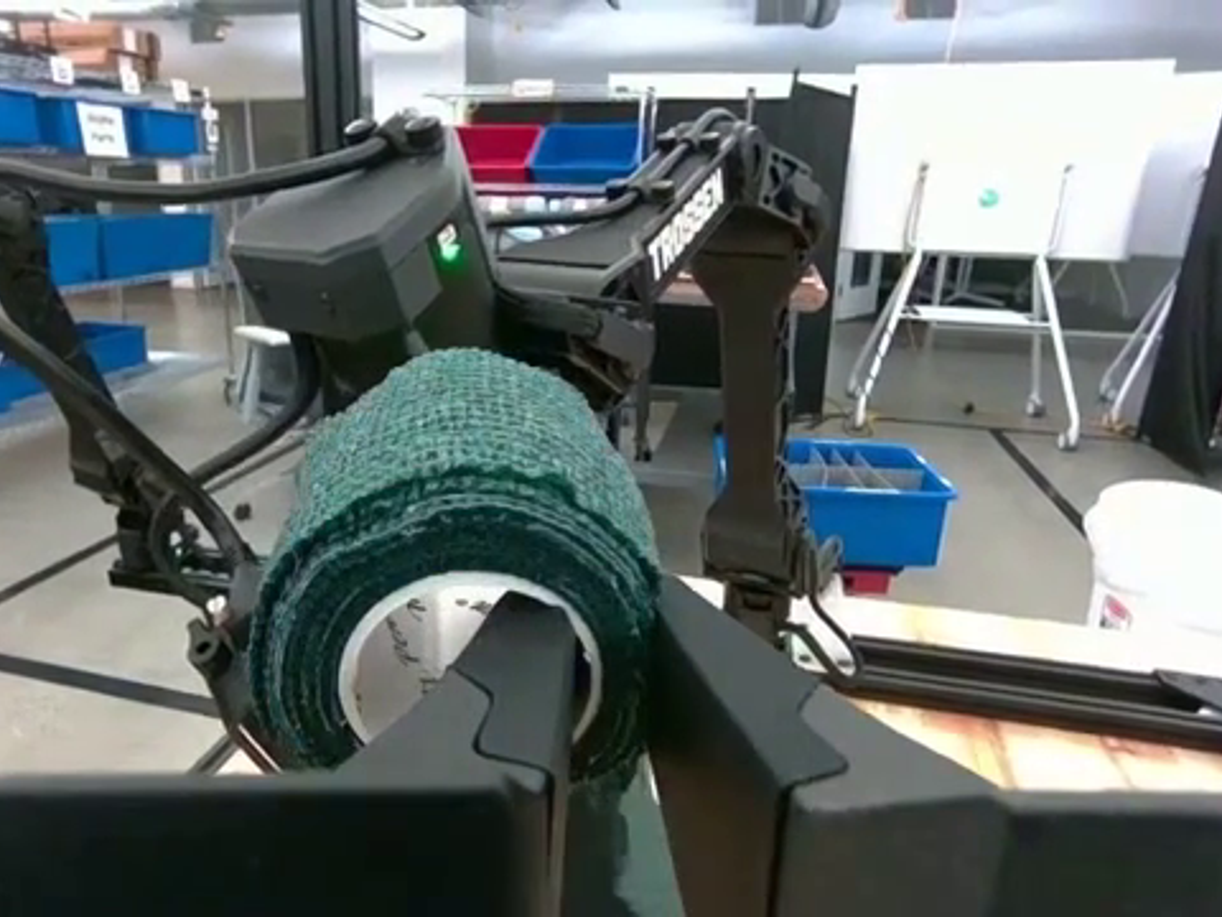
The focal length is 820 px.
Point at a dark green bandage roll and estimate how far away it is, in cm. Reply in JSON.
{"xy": [464, 475], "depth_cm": 9.1}
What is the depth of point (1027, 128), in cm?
394.7
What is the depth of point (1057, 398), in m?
4.245
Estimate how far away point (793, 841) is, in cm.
5.8
